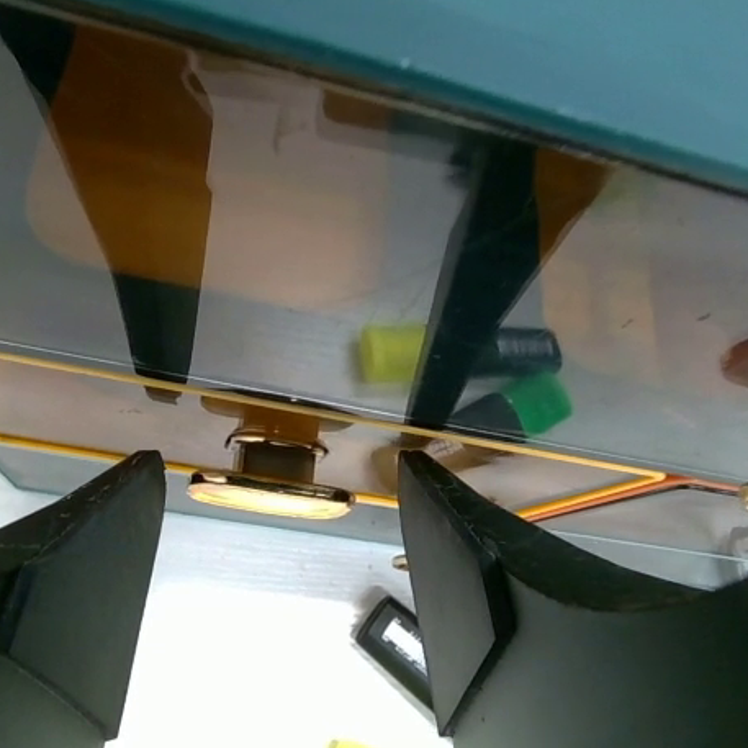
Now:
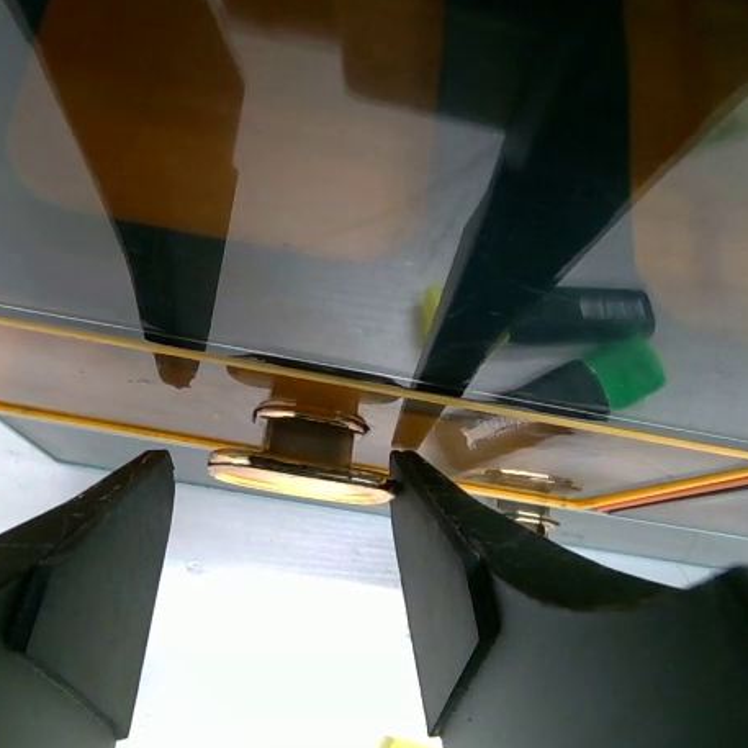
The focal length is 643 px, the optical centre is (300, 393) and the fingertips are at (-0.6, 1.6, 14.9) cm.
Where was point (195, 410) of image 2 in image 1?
[170, 437]
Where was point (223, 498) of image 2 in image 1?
[179, 521]
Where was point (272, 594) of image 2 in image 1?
[224, 610]
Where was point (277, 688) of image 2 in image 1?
[230, 698]
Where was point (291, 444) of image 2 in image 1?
[260, 465]
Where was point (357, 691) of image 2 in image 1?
[306, 699]
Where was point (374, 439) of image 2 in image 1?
[332, 460]
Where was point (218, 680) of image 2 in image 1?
[173, 692]
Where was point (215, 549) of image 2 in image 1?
[168, 567]
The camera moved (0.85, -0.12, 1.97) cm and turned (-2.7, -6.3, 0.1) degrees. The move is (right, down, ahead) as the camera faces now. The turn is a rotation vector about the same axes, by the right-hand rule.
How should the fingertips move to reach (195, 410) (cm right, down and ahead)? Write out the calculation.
Match in image 1: (170, 437)
Lens distortion: small
Without the rotation = (170, 437) rotated by (2.7, 6.3, -0.1) degrees = (243, 406)
Disparity in x = 243 - 195 = 48 px
Pixels from centre = 243 - 300 = -57 px
Depth = (focal length × move right - pixels from centre × move ahead) / disparity = (643 × 0.85 - (-57) × 1.97) / 48 = (546.55 - (-112.29)) / 48 = 658.84 / 48 = 13.7 cm
Right of the camera = (x - centre x) × depth / focal length = (195 - 300) × 13.7 / 643 = -2.2 cm
Down from the camera = (y - centre y) × depth / focal length = (410 - 393) × 13.7 / 643 = 0.4 cm
Offset = (right, down, depth) - fingertips = (-2.2, 0.4, 13.7) - (-0.6, 1.6, 14.9) = (-1.6, -1.2, -1.2) cm
Between the fingers? maybe
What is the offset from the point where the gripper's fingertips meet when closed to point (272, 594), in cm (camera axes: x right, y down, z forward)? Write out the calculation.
Match in image 1: (224, 610)
Lens distortion: small
Without the rotation = (224, 610) rotated by (2.7, 6.3, -0.1) degrees = (296, 575)
Disparity in x = 296 - 272 = 24 px
Pixels from centre = 296 - 300 = -4 px
Depth = (focal length × move right - pixels from centre × move ahead) / disparity = (643 × 0.85 - (-4) × 1.97) / 24 = (546.55 - (-7.88)) / 24 = 554.43 / 24 = 23.1 cm
Right of the camera = (x - centre x) × depth / focal length = (272 - 300) × 23.1 / 643 = -1.0 cm
Down from the camera = (y - centre y) × depth / focal length = (594 - 393) × 23.1 / 643 = 7.2 cm
Offset = (right, down, depth) - fingertips = (-1.0, 7.2, 23.1) - (-0.6, 1.6, 14.9) = (-0.4, 5.6, 8.2) cm
Between the fingers? no
